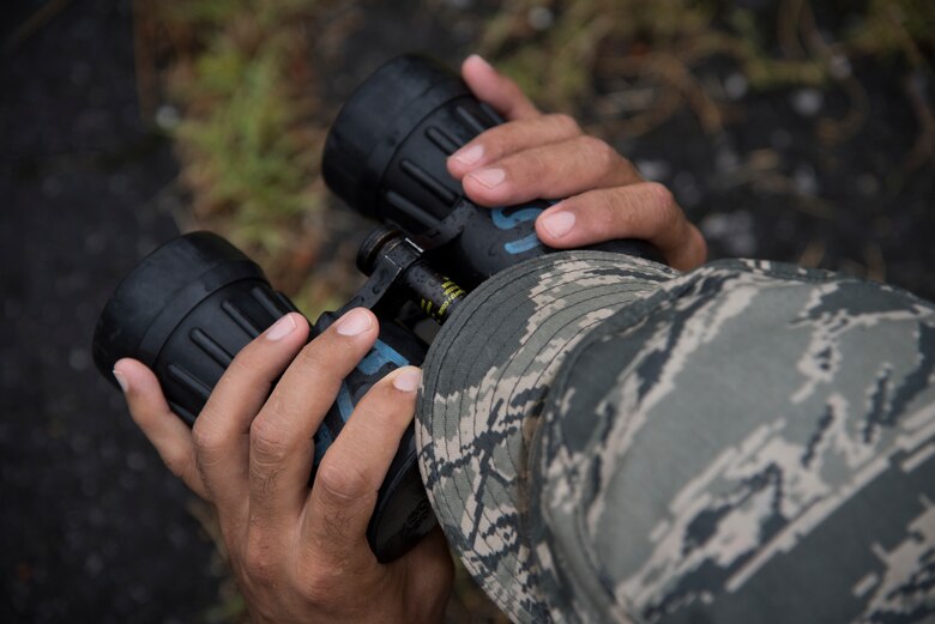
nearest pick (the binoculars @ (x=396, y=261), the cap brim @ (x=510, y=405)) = the cap brim
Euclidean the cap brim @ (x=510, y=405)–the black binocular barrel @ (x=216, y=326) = 14.9 cm
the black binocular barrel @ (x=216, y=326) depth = 53.6 cm
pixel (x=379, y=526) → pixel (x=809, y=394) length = 18.6 cm
